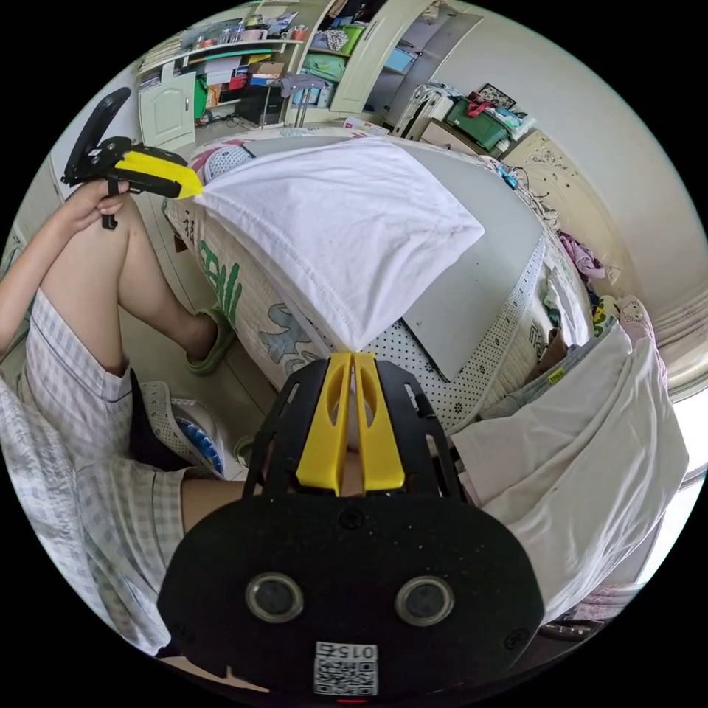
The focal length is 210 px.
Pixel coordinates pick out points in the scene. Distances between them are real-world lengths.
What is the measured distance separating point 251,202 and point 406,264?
18.1 cm

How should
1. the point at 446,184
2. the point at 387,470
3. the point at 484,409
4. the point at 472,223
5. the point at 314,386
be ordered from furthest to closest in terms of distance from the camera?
the point at 446,184 > the point at 472,223 > the point at 484,409 > the point at 314,386 > the point at 387,470

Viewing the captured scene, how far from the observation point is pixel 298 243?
0.563 feet

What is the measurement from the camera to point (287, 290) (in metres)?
0.193

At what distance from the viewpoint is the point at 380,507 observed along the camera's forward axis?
47 millimetres

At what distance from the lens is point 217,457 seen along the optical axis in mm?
552

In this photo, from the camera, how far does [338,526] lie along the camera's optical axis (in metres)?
0.042

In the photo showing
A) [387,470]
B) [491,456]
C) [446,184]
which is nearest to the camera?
[387,470]

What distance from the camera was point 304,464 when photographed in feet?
0.204

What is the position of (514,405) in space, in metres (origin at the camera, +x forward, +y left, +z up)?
(0.225, -0.211, -0.063)

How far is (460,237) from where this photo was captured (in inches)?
10.52

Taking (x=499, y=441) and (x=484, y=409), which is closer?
(x=499, y=441)

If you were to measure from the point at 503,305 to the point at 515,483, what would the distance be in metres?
0.278

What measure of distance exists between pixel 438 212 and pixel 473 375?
0.248m

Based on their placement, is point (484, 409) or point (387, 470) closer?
point (387, 470)

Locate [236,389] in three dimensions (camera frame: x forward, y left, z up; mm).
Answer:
(654, 416, -108)

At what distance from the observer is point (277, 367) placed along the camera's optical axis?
0.927 feet

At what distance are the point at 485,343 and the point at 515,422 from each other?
0.119m

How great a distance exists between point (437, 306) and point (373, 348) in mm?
98

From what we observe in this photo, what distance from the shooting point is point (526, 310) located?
1.116ft

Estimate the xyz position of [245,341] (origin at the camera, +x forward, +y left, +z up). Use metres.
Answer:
(0.322, 0.186, 0.029)

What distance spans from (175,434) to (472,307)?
21.13 inches

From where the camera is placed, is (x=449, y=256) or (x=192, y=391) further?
(x=192, y=391)
